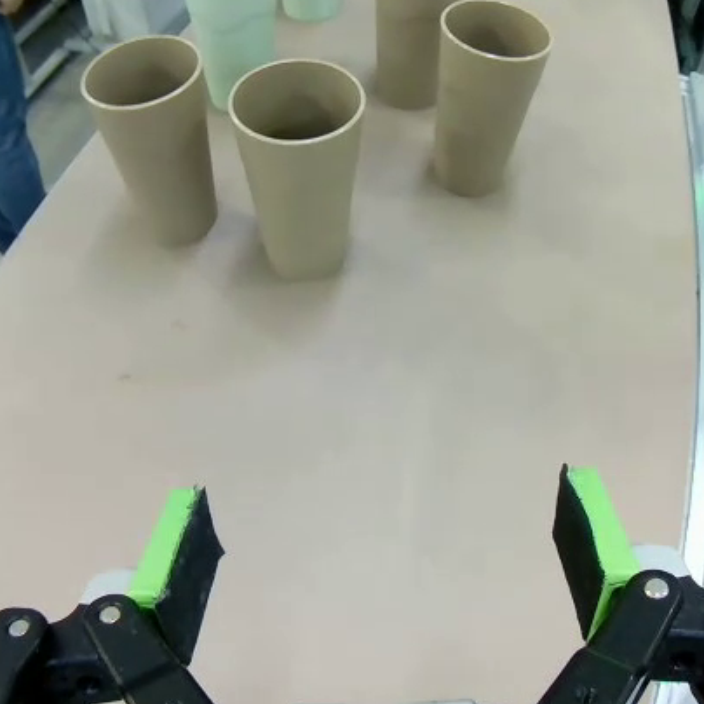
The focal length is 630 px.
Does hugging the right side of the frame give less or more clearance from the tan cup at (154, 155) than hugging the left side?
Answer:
More
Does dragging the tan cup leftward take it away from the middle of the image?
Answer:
Yes
